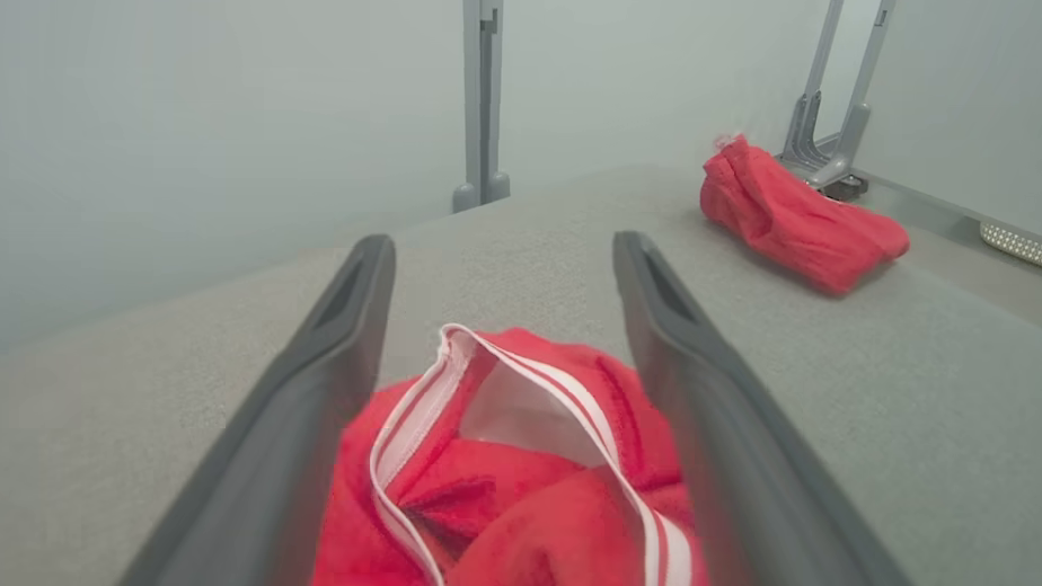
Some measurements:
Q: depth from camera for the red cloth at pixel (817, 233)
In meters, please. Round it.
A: about 0.43 meters
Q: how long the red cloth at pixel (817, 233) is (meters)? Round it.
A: about 0.15 meters
